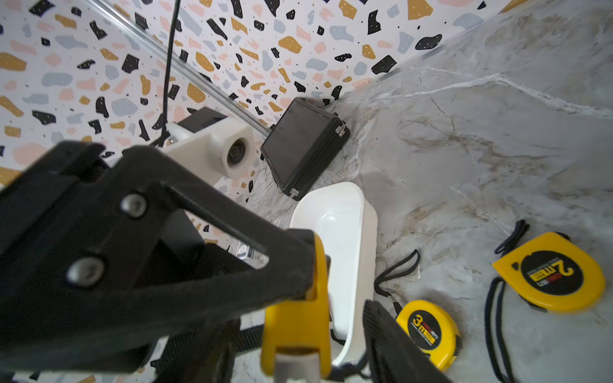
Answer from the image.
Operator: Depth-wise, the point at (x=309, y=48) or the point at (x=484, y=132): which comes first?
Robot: The closer one is the point at (x=484, y=132).
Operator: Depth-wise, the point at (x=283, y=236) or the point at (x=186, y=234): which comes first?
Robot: The closer one is the point at (x=283, y=236).
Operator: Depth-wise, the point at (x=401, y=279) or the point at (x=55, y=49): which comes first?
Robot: The closer one is the point at (x=401, y=279).
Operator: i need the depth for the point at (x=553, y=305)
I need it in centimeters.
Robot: Its depth is about 17.5 cm.
